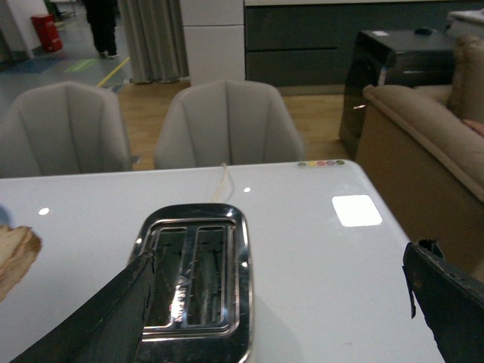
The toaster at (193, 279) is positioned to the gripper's left.
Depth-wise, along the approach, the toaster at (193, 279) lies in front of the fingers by 17.7 centimetres.
